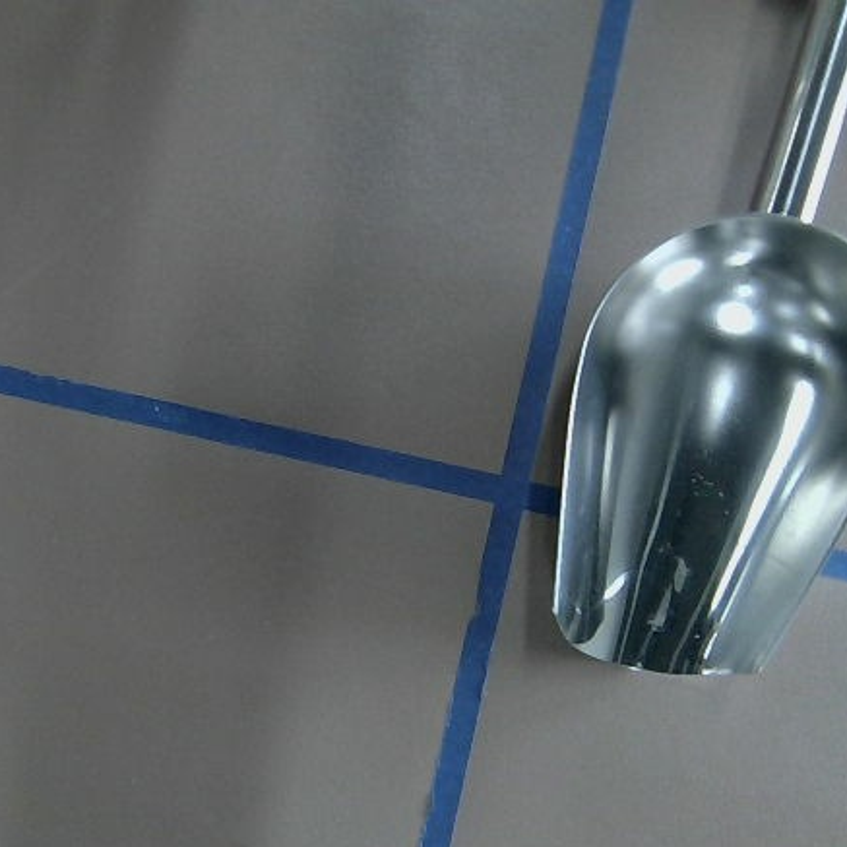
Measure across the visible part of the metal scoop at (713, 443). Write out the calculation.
True span: about 21.0 cm
Opposite edges: (625, 666), (846, 113)
Span in the image = sqrt((846 - 625)^2 + (666 - 113)^2) = 596 px
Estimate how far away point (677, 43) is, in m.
0.32
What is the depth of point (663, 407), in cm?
28.8
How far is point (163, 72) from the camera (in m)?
0.32
